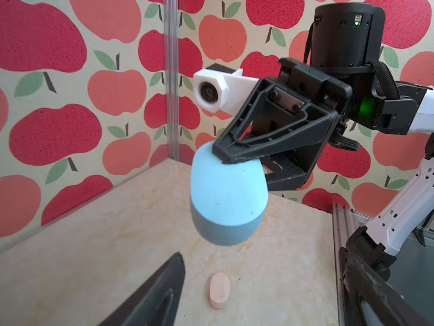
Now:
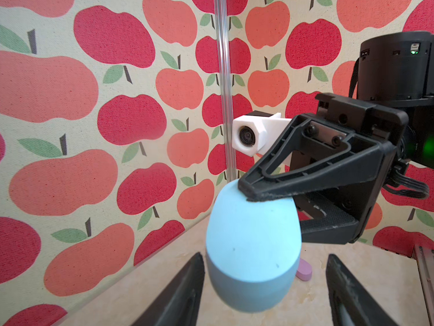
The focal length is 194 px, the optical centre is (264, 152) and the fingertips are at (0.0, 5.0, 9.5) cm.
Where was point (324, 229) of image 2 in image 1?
[281, 181]
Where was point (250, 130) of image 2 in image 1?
[212, 87]
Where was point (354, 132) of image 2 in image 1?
[311, 101]
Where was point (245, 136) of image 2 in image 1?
[206, 92]
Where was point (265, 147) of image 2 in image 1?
[227, 105]
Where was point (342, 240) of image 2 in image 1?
[294, 187]
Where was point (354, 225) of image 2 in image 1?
[303, 175]
